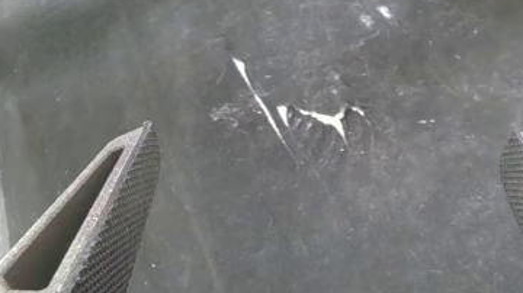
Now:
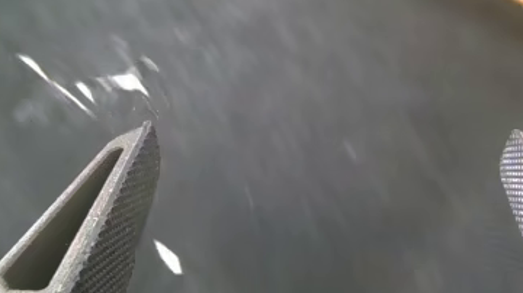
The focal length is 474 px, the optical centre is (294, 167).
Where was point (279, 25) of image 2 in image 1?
[518, 122]
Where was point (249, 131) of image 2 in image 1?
[445, 226]
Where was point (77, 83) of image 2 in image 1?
[278, 102]
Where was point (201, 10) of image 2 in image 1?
[432, 75]
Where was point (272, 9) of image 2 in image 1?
[515, 102]
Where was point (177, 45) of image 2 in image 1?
[394, 102]
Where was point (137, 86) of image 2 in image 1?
[338, 128]
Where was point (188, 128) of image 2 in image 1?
[378, 195]
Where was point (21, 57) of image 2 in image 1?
[233, 56]
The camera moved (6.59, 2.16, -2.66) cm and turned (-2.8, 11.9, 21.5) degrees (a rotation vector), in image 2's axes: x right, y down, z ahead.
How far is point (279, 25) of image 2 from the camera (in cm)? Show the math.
Match in image 1: (518, 122)
Lens distortion: small
With the camera's turn undone = (518, 122) rotated by (2.8, -11.9, -21.5) degrees = (377, 46)
Shift in x = 377 − 279 = 98 px
Pixels from centre = 377 − 294 = 83 px
Depth = (focal length × move right − pixels from centre × move ahead) / shift = (474 × 6.59 − 83 × (-2.66)) / 98 = (3123.66 − (-220.78)) / 98 = 3344.44 / 98 = 34.1 cm
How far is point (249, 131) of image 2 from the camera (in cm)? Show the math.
Match in image 1: (445, 226)
Lens distortion: small
With the camera's turn undone = (445, 226) rotated by (2.8, -11.9, -21.5) degrees = (350, 162)
Shift in x = 350 − 249 = 101 px
Pixels from centre = 350 − 294 = 56 px
Depth = (focal length × move right − pixels from centre × move ahead) / shift = (474 × 6.59 − 56 × (-2.66)) / 101 = (3123.66 − (-148.96)) / 101 = 3272.62 / 101 = 32.4 cm
